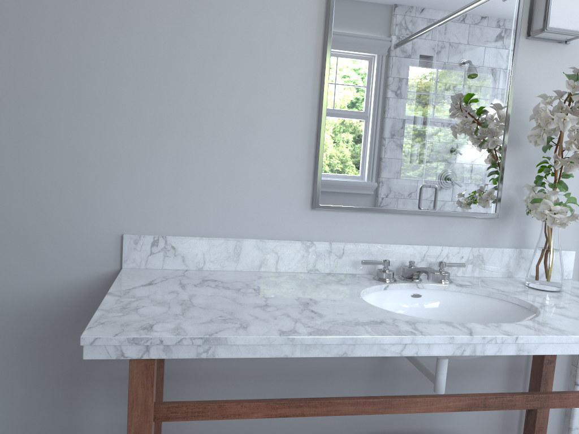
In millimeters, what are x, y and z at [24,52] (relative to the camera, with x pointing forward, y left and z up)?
(1493, 791, 489)

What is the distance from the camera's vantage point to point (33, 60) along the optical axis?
1.50 metres

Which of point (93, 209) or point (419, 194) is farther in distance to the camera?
point (419, 194)

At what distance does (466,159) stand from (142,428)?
135 centimetres

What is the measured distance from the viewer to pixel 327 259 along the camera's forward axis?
68.1 inches

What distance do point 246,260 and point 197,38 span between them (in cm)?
73

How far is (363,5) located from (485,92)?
529 mm

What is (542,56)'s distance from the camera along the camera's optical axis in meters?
1.81

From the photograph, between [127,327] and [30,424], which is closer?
[127,327]

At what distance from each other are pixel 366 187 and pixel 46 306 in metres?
1.11

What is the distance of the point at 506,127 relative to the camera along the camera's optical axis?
1.79 m

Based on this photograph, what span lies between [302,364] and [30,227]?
3.30 feet

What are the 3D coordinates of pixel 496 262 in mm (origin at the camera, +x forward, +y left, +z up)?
(1858, -768, -169)

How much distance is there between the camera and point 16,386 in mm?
1604

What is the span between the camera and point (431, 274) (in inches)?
61.3

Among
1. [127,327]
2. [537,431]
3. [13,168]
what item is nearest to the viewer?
[127,327]

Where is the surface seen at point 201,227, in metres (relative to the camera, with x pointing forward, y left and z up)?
(1.66, 0.29, -0.03)

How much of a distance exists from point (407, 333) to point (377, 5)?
1.08m

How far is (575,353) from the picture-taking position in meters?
1.24

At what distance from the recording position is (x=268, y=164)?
1.67 meters

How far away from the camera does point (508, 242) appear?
74.0 inches

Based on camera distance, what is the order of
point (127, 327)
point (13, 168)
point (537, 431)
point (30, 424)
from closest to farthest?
point (127, 327)
point (13, 168)
point (30, 424)
point (537, 431)

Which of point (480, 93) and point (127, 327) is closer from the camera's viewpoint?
point (127, 327)
